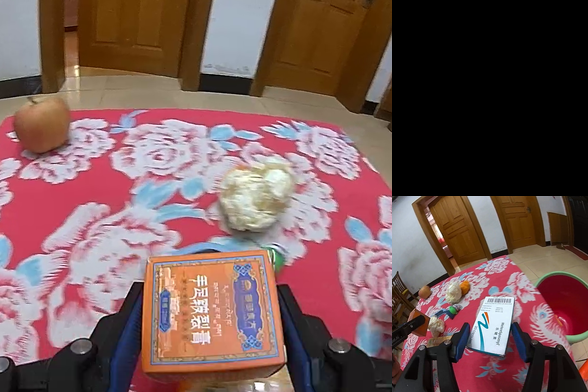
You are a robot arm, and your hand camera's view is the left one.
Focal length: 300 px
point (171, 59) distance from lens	182.8 cm
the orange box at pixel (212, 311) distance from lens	9.0 cm
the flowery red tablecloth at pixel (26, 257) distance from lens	21.1 cm
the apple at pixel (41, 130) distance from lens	28.2 cm
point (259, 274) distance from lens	9.8 cm
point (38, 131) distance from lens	28.1 cm
